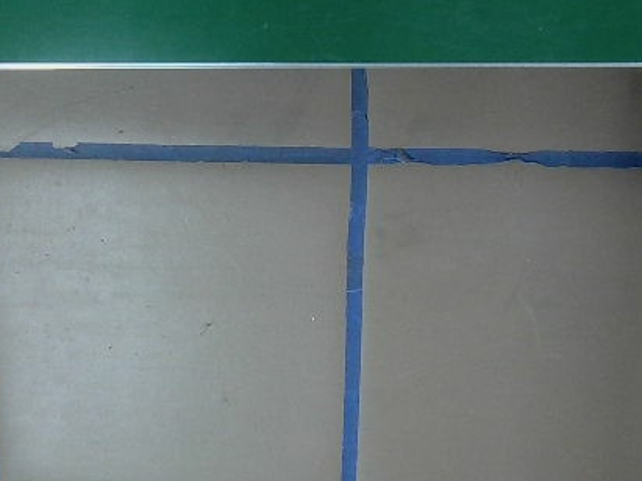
pixel (13, 461) depth estimate (millimetres):
490
3D distance between pixel (13, 461) and pixel (30, 32) (millimetres):
290
farther one between pixel (30, 32) and pixel (431, 117):
pixel (431, 117)
pixel (69, 333) observed depth (millimetres):
473
